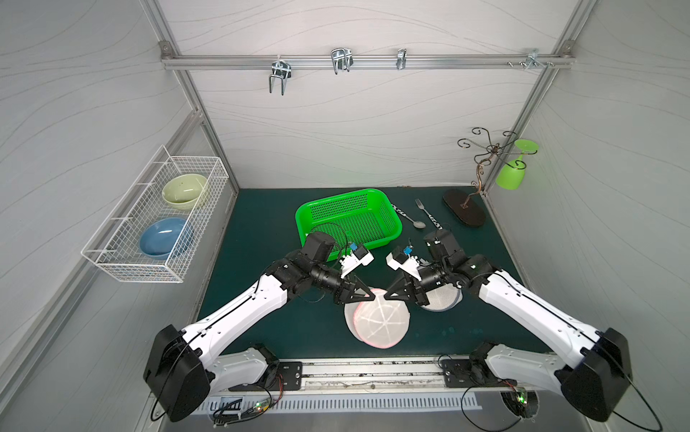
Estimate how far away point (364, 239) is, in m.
1.053
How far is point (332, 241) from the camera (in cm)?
62.0
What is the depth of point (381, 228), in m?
1.091
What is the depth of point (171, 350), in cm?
43.7
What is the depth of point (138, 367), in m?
0.684
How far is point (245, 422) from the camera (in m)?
0.682
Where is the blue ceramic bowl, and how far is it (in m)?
(158, 239), 0.663 m
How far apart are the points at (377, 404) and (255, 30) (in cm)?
112.0
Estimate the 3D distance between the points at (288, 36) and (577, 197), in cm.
98.8
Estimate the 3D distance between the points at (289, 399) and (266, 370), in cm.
15.1
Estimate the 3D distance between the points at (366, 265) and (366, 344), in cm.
22.4
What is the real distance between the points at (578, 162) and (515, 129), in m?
0.297
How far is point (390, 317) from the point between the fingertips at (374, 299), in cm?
6.6
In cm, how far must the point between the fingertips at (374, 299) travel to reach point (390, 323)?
7.7
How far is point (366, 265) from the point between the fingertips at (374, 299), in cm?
9.9
